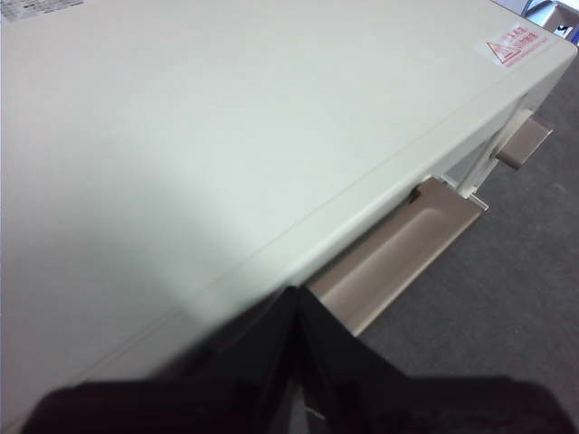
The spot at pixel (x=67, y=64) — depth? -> 17.6 centimeters
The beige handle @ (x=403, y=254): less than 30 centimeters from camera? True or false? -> True
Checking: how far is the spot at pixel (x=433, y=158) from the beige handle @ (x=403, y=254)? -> 4.3 centimeters
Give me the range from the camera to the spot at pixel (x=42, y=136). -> 15.1 centimeters
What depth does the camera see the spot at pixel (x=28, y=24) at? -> 19.1 centimeters
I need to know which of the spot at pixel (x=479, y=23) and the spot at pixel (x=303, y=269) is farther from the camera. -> The spot at pixel (x=479, y=23)
